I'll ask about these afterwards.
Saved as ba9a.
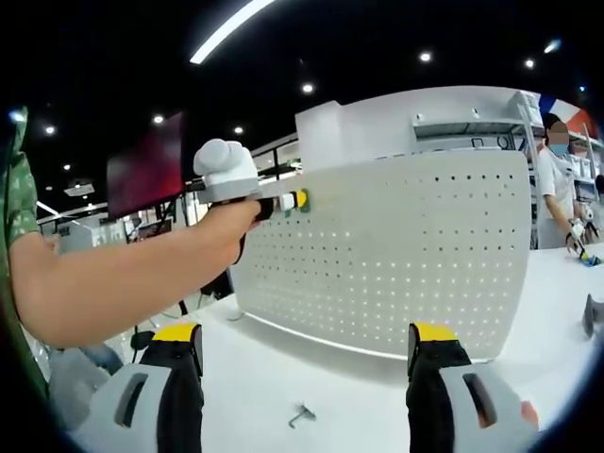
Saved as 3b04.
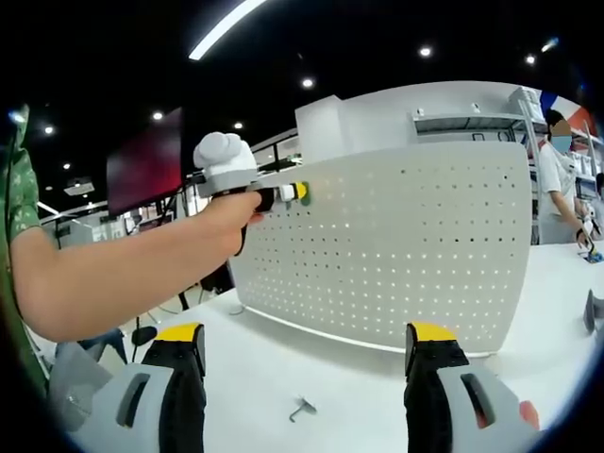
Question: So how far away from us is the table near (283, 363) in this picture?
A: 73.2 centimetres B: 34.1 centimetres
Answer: B

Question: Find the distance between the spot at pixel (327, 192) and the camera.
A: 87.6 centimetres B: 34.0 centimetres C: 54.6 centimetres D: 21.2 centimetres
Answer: B

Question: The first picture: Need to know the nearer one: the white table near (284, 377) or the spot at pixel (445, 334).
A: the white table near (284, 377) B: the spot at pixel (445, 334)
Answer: B

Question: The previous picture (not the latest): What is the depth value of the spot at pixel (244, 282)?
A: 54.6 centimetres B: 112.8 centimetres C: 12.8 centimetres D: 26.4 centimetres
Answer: A

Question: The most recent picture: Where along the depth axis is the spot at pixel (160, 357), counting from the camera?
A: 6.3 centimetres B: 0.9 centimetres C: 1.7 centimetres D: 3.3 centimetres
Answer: A

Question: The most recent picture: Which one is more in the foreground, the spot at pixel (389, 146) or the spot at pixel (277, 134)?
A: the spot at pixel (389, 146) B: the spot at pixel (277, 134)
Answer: A

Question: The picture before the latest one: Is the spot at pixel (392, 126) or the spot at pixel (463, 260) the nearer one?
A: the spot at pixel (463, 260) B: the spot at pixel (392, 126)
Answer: A

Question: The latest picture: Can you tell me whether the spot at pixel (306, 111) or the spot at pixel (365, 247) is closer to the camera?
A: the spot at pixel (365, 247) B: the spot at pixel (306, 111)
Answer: A

